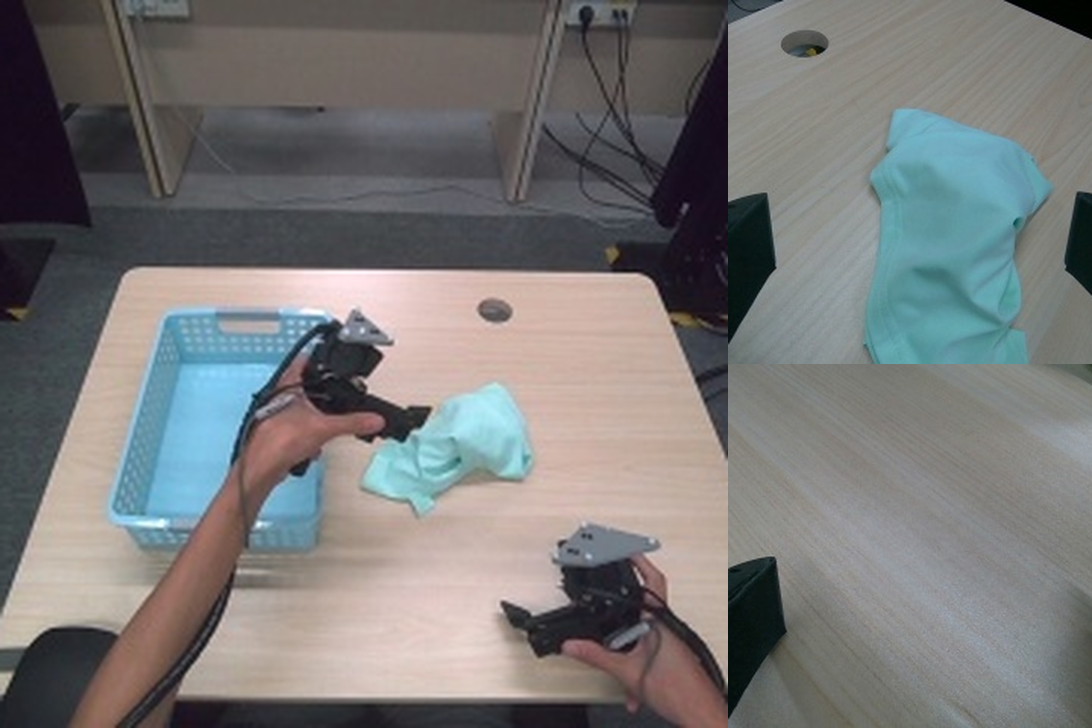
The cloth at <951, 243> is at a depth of 174 mm.
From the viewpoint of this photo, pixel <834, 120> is 285 mm away.
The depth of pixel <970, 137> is 233 mm.
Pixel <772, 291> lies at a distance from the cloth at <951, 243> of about 115 mm.
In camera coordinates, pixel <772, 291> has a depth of 199 mm.
